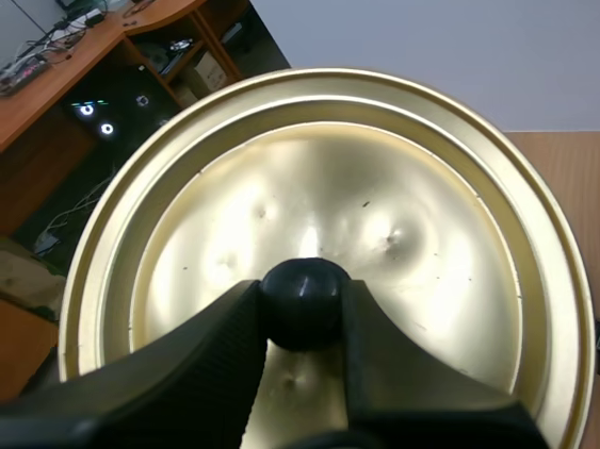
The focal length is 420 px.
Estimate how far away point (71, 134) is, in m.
2.103
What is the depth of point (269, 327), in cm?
12.0
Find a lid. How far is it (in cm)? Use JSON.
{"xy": [365, 171], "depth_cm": 15.2}
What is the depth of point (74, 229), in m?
2.241
